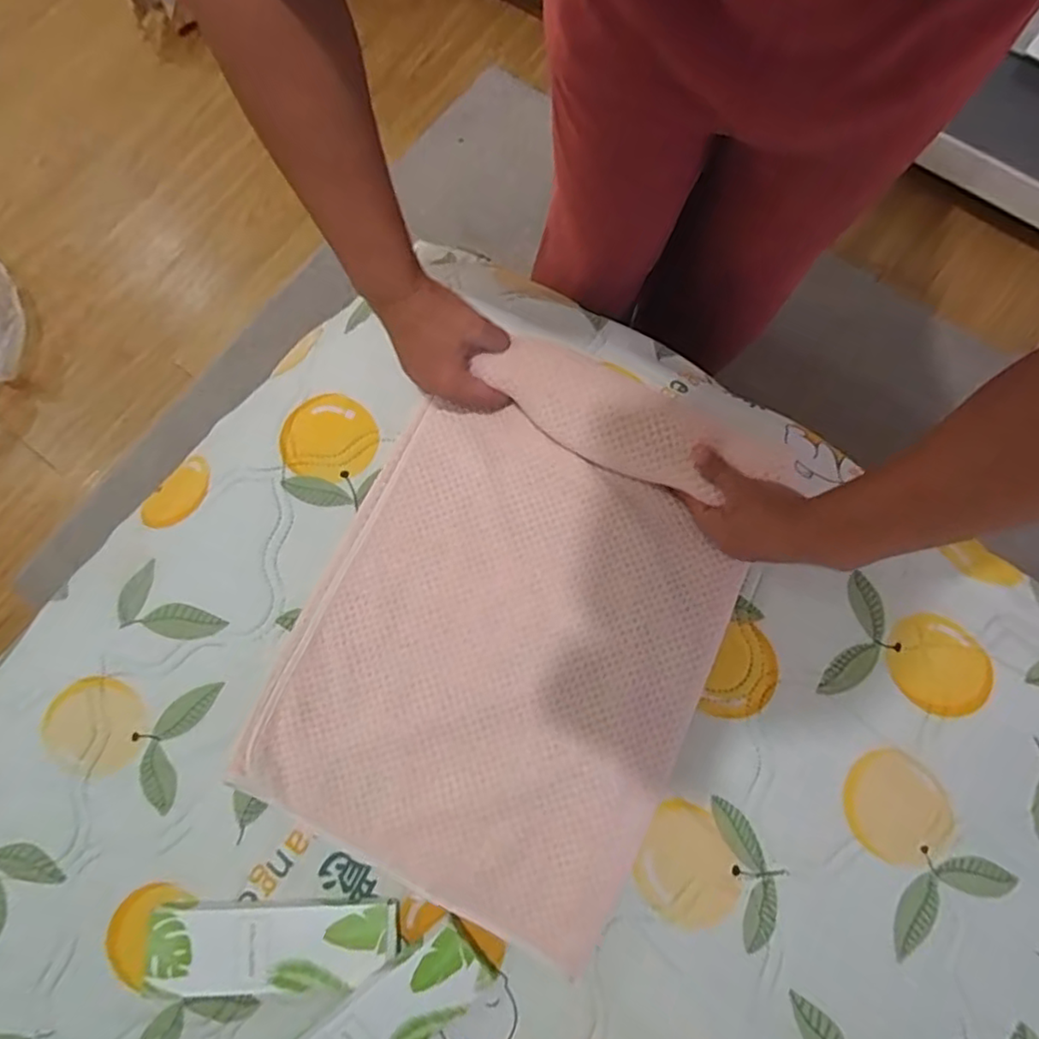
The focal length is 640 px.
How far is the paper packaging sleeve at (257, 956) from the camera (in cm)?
48.8
